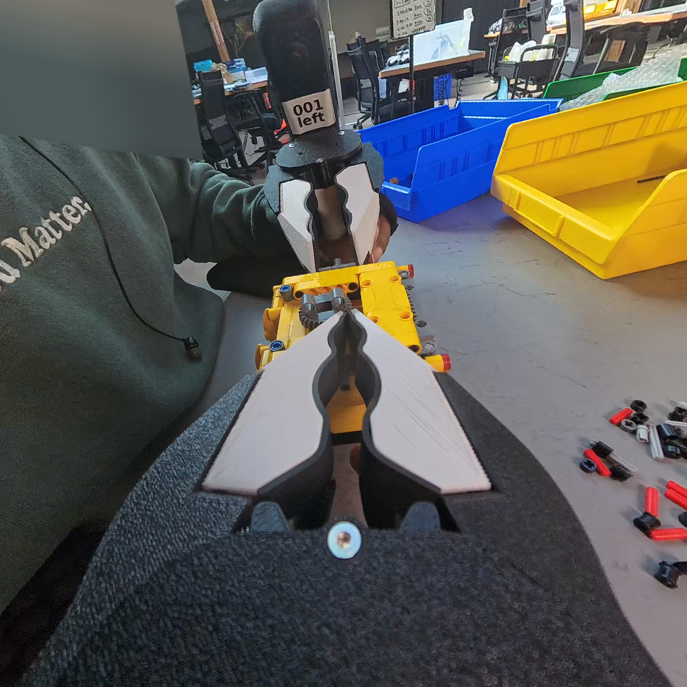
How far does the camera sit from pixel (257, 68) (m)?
Somewhere near 4.214 meters.
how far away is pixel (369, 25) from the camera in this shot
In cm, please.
Somewhere near 482.1 centimeters.
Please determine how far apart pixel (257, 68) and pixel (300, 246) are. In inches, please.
About 220.8 inches apart.
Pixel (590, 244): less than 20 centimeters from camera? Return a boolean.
false
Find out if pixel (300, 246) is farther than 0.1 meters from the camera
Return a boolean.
true
